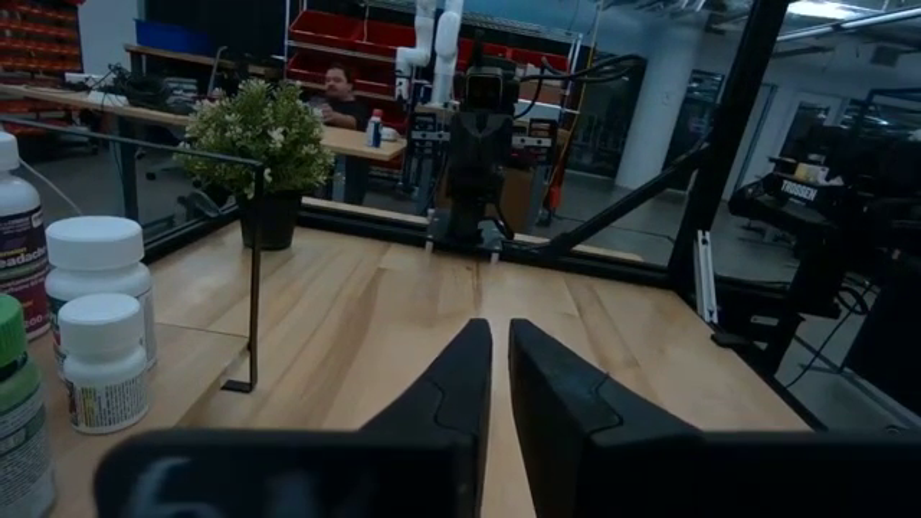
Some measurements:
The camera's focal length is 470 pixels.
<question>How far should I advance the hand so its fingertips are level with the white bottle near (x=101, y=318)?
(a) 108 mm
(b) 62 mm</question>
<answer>a</answer>
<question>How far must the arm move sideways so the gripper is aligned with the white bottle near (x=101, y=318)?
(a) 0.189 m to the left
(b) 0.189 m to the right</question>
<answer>a</answer>
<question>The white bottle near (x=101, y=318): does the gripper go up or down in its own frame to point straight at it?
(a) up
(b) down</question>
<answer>b</answer>
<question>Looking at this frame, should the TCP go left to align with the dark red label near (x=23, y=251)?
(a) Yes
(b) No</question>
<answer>a</answer>
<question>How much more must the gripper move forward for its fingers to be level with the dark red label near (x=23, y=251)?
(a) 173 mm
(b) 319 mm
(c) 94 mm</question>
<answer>a</answer>
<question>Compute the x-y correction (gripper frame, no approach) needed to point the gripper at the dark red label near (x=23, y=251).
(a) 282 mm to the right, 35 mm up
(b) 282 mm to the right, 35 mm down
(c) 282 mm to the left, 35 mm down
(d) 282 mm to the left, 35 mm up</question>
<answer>c</answer>
